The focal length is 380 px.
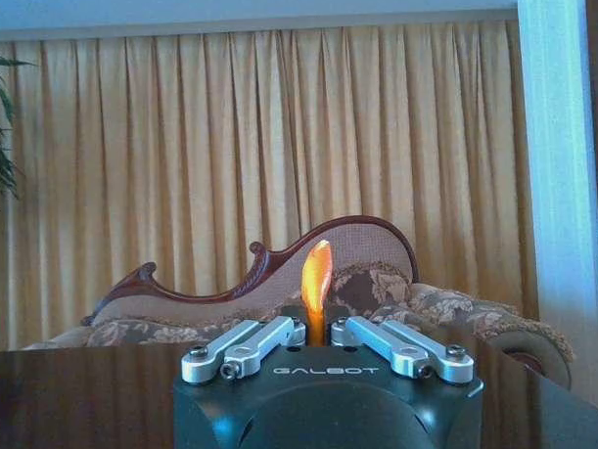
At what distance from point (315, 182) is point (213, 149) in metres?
0.681

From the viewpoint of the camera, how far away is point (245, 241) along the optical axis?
2.407 meters

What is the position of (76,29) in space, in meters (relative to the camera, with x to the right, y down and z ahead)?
(-1.347, -1.182, 2.282)

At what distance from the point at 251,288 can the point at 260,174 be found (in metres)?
0.803

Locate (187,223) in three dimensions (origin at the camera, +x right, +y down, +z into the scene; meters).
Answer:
(-0.707, -0.006, 2.419)

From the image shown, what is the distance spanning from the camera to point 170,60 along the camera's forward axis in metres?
2.437

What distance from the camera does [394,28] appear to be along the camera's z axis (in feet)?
8.185

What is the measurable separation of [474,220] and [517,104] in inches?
32.04

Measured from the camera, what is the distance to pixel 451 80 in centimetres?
248.8

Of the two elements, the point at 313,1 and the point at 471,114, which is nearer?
the point at 313,1

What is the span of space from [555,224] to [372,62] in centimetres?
145.3

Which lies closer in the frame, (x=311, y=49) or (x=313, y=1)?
(x=313, y=1)

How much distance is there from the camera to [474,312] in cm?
121.9

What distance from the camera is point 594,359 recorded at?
167.5 centimetres

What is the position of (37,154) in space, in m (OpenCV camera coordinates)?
(-1.665, -0.449, 2.396)

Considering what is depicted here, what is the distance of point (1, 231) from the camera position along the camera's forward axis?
2.364 metres

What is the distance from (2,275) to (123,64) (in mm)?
1541

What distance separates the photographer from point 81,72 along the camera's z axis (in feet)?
7.939

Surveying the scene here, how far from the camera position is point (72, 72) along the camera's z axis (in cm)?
241.8

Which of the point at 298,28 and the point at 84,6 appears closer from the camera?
the point at 84,6

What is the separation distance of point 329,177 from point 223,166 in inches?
26.74
